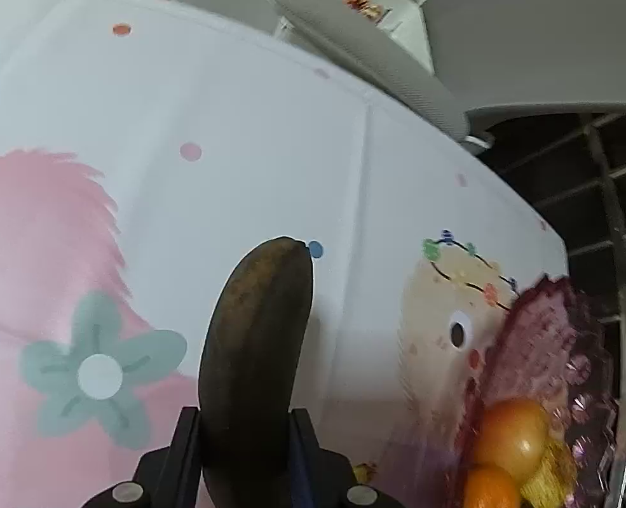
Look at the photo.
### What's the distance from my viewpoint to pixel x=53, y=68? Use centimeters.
18.2

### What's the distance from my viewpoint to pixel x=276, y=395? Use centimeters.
10.9

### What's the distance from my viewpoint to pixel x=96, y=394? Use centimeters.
14.8

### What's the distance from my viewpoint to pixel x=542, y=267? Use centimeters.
37.5

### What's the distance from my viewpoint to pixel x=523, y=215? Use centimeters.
37.9

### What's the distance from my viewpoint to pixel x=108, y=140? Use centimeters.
18.7

